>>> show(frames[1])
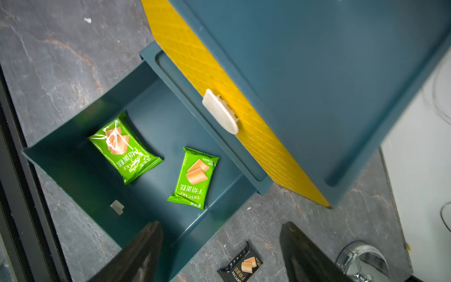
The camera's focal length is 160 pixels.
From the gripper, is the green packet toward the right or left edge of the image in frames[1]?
Left.

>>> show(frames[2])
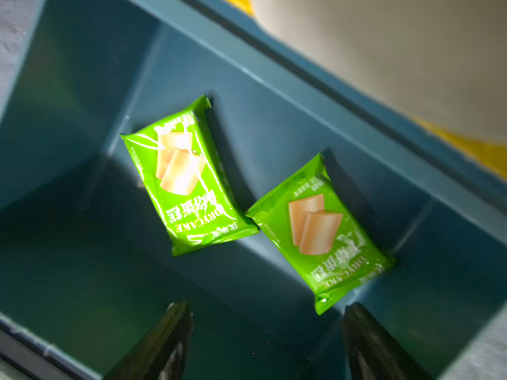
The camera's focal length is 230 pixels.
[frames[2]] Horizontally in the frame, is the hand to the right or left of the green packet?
Right.

